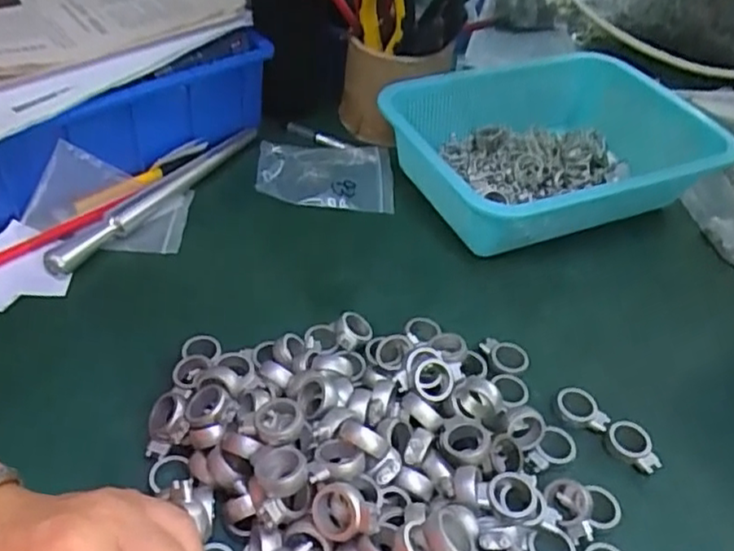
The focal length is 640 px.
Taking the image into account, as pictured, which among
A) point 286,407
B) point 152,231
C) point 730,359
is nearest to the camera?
point 286,407

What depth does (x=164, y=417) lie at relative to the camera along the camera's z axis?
0.37m

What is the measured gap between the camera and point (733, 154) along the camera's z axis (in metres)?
0.52

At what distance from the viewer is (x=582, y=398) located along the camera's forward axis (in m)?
0.42

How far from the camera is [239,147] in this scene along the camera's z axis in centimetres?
62.6

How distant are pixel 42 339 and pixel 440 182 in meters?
0.32

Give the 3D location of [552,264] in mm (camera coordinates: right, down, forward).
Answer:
(150, -9, 528)

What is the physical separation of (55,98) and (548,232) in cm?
42.2

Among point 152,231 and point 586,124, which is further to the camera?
point 586,124

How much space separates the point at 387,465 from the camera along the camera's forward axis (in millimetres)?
334

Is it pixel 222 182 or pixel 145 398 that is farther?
pixel 222 182

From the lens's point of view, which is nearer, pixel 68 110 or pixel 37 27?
pixel 68 110

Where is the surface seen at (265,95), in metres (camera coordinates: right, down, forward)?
(-0.108, -0.192, 0.675)

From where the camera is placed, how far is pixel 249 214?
57.0cm

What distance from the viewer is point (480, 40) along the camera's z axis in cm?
73.5

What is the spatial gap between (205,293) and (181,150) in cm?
15.5

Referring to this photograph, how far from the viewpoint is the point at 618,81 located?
0.60 metres

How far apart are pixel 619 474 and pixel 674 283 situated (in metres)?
0.20

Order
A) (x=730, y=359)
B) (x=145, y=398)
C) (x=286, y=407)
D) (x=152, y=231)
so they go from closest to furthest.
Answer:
(x=286, y=407), (x=145, y=398), (x=730, y=359), (x=152, y=231)

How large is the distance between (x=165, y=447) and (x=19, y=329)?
17.1 centimetres

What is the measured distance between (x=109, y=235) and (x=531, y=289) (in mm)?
342

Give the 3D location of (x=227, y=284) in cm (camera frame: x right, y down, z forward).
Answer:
(-11.0, 0.7, 49.8)

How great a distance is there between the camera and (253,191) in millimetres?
597
